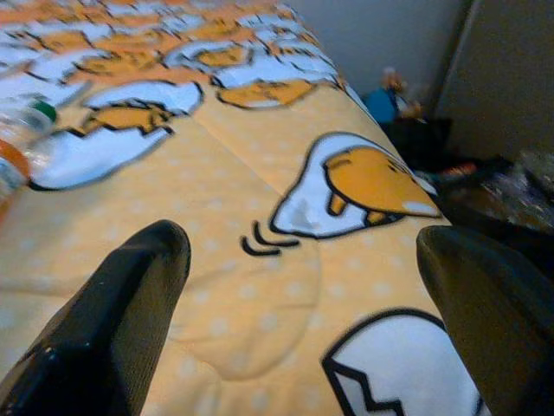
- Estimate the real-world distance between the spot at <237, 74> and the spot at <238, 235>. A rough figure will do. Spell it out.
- thirty-three centimetres
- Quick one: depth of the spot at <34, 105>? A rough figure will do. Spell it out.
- thirty-seven centimetres
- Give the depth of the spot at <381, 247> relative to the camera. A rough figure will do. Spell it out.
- twenty-seven centimetres
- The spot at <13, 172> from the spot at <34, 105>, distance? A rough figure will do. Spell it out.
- twelve centimetres
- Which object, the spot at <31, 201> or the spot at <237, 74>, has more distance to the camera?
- the spot at <237, 74>
